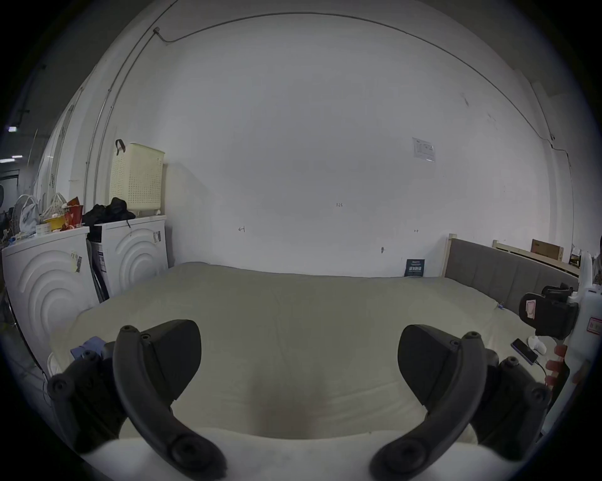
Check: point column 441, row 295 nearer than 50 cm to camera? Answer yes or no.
no
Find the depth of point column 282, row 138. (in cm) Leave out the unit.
106.6
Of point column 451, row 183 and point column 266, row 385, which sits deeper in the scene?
point column 451, row 183
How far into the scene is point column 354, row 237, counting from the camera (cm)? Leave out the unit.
115.6
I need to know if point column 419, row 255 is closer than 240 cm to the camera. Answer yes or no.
yes
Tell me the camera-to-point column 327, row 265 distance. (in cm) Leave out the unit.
118.8
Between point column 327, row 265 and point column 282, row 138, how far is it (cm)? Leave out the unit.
91.1
